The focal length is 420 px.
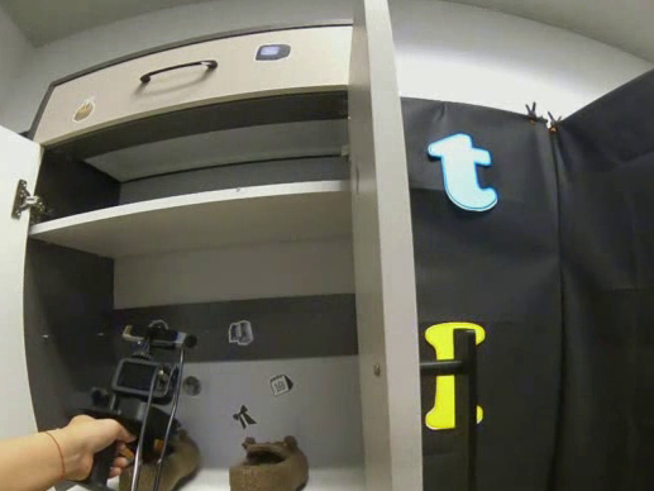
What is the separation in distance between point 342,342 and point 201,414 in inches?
12.34

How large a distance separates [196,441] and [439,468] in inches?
26.89

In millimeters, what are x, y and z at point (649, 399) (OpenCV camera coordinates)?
(756, 363, 656)

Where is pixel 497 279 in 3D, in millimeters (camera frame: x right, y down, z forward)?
(480, 93, 1066)

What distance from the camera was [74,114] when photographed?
506mm

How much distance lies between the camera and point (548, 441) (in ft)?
3.089

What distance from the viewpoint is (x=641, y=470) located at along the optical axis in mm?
604

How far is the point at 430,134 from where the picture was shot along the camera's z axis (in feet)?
3.855

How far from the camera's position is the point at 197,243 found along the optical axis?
70.2cm

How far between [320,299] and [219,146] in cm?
36.0

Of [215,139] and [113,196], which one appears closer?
[215,139]

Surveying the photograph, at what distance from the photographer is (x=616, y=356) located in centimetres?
79.9

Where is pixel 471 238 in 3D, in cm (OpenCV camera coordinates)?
(40.2, -3.4, 109.2)

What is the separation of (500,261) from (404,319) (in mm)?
1015

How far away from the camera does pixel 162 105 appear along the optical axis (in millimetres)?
499

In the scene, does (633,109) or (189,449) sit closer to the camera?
(189,449)

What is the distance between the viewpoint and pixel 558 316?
1036 millimetres

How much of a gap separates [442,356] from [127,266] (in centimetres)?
81.5

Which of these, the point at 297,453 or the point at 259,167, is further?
the point at 259,167

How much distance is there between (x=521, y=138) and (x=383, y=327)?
4.206 ft

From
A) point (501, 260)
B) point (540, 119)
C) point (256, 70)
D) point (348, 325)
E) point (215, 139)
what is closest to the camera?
point (256, 70)

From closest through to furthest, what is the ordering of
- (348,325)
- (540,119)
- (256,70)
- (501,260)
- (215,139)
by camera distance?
(256,70)
(215,139)
(348,325)
(501,260)
(540,119)

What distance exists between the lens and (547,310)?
1.042 meters
